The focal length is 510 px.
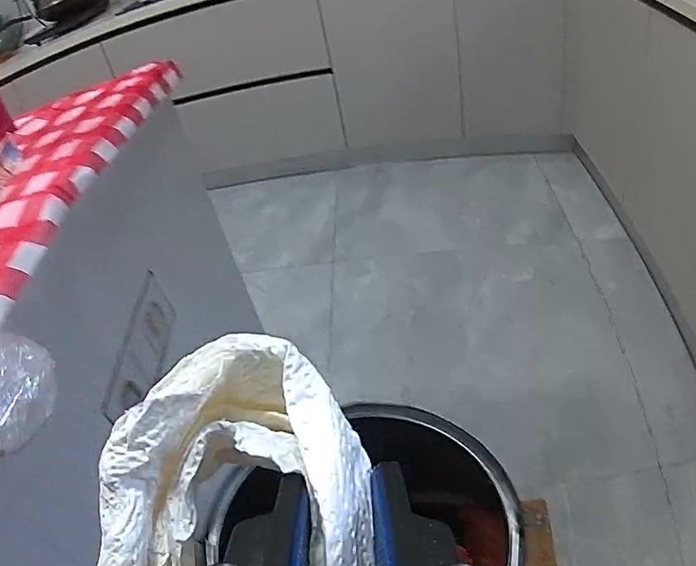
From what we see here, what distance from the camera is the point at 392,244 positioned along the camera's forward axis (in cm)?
159.0

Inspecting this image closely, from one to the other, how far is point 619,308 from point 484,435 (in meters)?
0.567

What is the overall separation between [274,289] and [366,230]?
364 mm

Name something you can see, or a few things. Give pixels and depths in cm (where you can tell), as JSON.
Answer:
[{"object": "round bin", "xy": [484, 498], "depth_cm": 36.9}, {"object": "crumpled white paper", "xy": [231, 440]}]

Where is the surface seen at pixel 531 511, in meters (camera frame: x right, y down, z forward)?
(0.227, 0.272, 0.546)

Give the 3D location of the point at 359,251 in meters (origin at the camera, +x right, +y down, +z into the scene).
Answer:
(0.036, -0.097, 1.591)

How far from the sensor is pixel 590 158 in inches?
64.70

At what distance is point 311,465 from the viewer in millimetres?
101

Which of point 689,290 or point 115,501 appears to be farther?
point 689,290

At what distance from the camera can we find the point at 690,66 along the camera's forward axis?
0.889 meters

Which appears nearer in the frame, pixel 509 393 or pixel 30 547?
pixel 30 547

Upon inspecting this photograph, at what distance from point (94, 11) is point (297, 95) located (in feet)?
3.143

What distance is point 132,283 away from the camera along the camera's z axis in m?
0.491

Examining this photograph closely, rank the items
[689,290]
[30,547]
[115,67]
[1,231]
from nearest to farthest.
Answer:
[30,547], [1,231], [689,290], [115,67]

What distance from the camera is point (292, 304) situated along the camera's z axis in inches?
57.85

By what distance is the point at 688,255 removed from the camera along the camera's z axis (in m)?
1.071

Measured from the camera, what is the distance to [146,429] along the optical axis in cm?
10.4

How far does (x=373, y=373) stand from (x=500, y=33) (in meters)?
1.211
